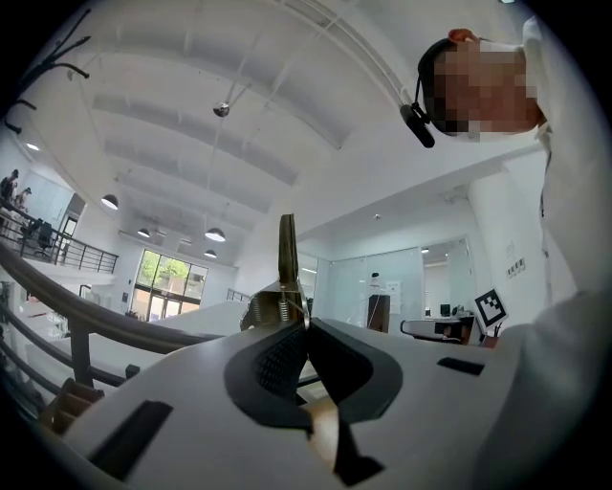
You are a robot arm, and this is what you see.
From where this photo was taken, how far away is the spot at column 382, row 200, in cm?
136.1 centimeters from the camera.
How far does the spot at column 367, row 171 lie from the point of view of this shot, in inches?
It's roughly 62.4 inches from the lens.
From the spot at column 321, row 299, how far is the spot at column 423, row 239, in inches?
Just about 116.4 inches.
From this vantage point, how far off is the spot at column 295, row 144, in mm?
Somewhere near 2421 millimeters.
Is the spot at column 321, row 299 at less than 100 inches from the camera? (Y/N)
N
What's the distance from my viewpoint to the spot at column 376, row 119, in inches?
Roughly 64.5 inches.
